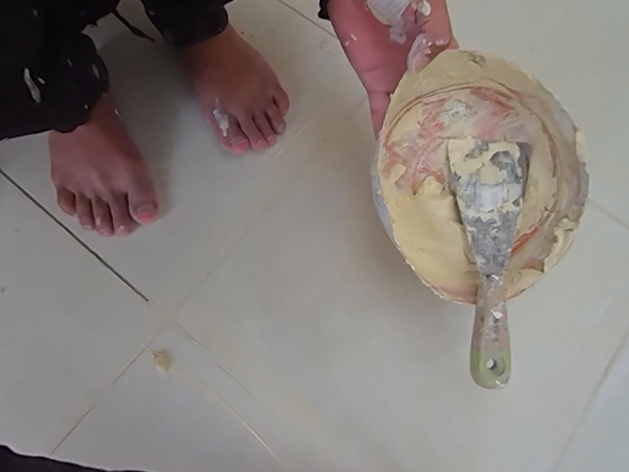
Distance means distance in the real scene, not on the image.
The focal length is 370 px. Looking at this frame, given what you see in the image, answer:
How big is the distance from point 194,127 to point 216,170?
59 mm

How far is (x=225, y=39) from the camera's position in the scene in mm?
465

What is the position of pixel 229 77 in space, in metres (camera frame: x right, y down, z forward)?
(-0.099, -0.190, 0.451)

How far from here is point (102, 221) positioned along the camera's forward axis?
0.437 meters

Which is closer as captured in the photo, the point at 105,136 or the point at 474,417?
the point at 474,417

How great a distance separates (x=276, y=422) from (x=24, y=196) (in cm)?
40.0

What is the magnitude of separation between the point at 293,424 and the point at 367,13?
0.380 meters

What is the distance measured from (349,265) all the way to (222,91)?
25.4 centimetres

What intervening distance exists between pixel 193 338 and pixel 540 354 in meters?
0.373

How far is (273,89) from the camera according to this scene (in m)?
0.461

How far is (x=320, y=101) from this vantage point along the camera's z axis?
474mm

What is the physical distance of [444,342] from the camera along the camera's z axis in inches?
14.58

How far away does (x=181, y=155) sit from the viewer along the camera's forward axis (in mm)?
458

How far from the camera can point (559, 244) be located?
0.933 feet

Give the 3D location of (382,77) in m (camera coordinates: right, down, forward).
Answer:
(0.059, -0.134, 0.306)

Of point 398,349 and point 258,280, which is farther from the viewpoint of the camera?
point 258,280

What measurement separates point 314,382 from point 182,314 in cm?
16.1

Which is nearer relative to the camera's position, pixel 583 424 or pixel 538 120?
pixel 538 120

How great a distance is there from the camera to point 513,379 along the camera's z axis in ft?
1.225

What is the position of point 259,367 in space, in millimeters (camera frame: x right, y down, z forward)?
(-56, 140, 402)

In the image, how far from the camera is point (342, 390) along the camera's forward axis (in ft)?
1.274
